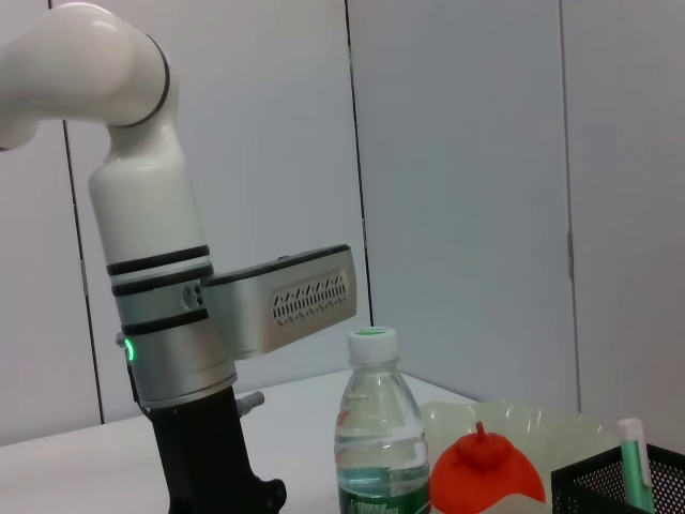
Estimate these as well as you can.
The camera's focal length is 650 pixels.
Comparing the point at (19, 184) and the bottle at pixel (375, 439), the smaller distance from the camera belongs to the bottle at pixel (375, 439).
The point at (101, 259) sits 84.1 cm from the camera.
The point at (88, 426) sits 84.1 cm from the camera.
